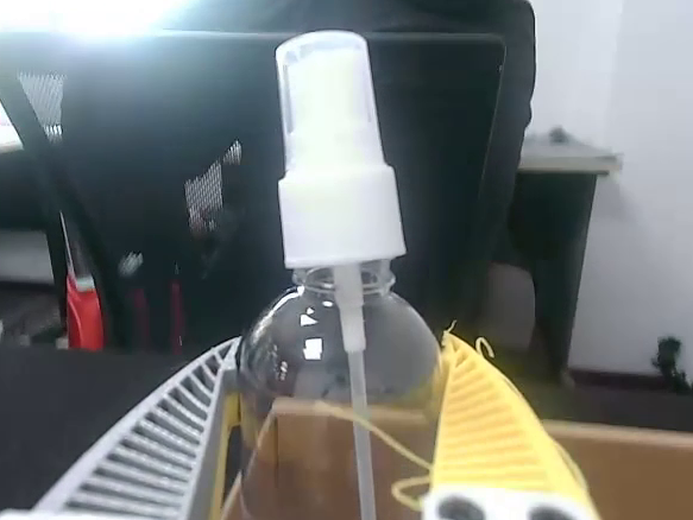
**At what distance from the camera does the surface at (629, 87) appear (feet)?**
roughly 4.2 feet

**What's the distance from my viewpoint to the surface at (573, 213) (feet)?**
roughly 4.0 feet

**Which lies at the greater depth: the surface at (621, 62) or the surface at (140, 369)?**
the surface at (621, 62)

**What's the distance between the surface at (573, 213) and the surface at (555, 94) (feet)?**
roughly 1.1 feet

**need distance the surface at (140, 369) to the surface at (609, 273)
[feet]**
roughly 4.4 feet

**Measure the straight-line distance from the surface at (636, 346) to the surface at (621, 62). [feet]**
roughly 2.3 feet

